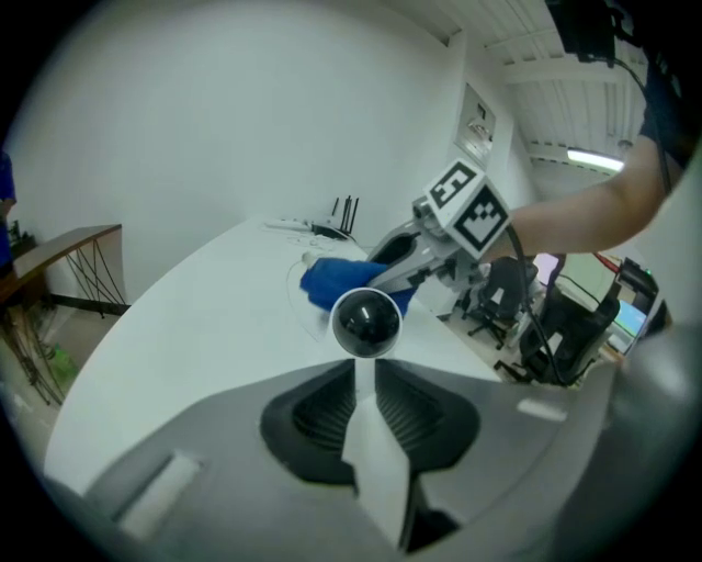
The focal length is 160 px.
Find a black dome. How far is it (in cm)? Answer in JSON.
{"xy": [366, 322], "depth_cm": 13.0}
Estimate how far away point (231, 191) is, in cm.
69.1
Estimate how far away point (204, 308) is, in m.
0.203
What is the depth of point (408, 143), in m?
0.882
